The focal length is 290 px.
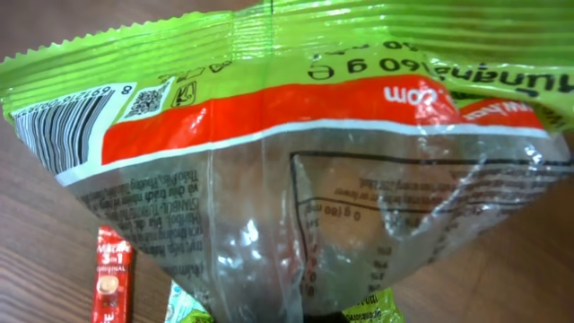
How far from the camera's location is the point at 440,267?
35.5 cm

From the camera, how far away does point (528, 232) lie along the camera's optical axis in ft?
1.286

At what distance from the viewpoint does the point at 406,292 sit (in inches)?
13.36

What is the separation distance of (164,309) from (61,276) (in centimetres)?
9.8

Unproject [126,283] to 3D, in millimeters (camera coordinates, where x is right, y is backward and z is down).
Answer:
(-147, -269, 115)

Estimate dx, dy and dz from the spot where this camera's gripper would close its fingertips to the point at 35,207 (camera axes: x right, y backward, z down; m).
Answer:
(-0.232, -0.174, 0.009)

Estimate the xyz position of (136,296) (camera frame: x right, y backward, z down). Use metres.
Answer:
(-0.141, -0.276, 0.130)

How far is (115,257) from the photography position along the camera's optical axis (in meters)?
0.270

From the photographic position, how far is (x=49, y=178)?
0.903 ft

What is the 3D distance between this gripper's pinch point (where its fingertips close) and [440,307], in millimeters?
344

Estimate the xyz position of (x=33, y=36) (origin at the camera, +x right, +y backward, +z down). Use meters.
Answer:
(-0.254, -0.292, -0.126)

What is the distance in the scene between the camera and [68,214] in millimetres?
274

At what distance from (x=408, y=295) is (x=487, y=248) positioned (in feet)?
0.429

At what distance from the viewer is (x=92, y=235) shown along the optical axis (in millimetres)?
276

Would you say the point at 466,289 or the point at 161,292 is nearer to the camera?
the point at 161,292

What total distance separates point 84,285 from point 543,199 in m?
0.573

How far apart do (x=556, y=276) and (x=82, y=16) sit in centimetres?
66.5

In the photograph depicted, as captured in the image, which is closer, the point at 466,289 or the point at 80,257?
the point at 80,257

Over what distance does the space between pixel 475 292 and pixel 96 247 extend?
0.435 metres

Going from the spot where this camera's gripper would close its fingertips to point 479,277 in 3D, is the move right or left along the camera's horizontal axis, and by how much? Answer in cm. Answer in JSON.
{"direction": "right", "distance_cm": 24.7}

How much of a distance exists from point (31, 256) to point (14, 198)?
55mm

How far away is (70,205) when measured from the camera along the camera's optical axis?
276mm

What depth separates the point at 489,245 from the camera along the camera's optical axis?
0.375 m

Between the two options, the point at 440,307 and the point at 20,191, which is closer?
the point at 20,191
